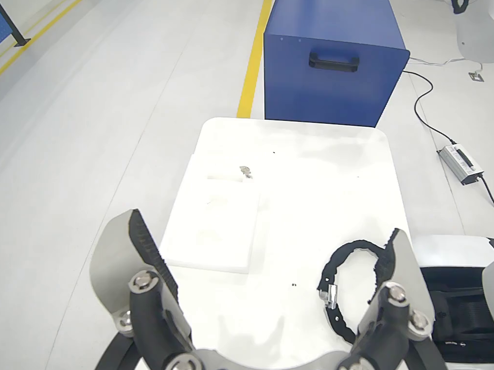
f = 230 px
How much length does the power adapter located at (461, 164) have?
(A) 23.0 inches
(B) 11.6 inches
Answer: B
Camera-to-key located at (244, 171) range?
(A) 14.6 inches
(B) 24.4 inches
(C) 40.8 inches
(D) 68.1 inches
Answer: B
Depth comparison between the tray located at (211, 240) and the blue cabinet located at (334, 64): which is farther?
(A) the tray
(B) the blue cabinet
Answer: B
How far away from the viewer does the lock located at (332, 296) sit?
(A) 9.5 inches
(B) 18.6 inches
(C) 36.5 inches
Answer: B
